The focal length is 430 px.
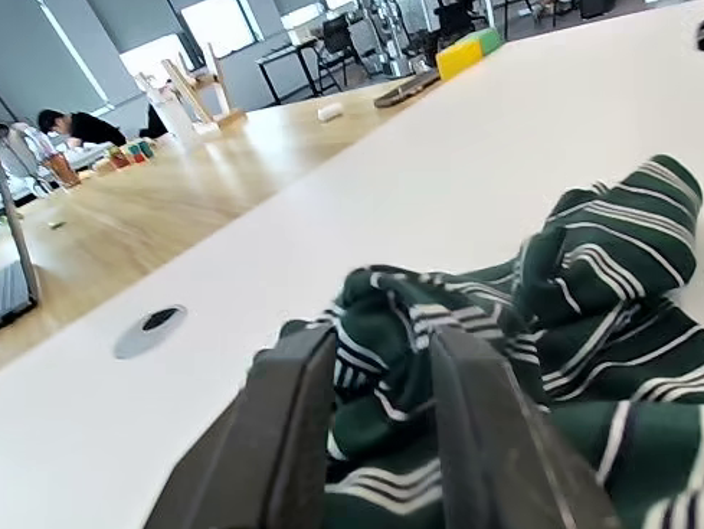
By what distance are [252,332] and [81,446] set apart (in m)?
0.105

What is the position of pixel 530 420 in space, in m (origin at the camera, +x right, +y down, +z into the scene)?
(0.026, 0.023, 0.062)

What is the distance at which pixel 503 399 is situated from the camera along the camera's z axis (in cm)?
6.6

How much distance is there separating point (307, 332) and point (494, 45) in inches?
28.44

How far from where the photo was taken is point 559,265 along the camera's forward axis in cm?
16.0

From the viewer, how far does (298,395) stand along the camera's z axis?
69mm

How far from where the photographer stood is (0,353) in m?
0.395

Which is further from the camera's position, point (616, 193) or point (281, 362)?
point (616, 193)

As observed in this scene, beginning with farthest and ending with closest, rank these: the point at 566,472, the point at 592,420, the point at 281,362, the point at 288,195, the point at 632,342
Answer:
the point at 288,195 → the point at 632,342 → the point at 592,420 → the point at 281,362 → the point at 566,472

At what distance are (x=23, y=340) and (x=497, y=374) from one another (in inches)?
18.21

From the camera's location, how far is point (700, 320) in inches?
6.15

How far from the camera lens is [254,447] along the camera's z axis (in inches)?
2.35

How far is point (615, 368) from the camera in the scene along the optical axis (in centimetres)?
14.4

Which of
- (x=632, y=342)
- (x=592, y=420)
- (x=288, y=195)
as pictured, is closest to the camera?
(x=592, y=420)

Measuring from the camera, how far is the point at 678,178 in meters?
0.179

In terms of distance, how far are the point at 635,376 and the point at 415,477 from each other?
0.082 meters

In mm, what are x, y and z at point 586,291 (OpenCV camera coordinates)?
(84, 10, 153)

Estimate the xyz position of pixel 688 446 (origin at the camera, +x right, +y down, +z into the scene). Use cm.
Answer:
(8.0, 4.3, 9.7)

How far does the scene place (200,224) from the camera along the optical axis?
0.500 metres

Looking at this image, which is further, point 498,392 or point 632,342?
point 632,342

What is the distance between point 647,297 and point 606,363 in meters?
0.030

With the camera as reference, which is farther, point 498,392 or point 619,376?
point 619,376

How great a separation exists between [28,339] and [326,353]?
431mm
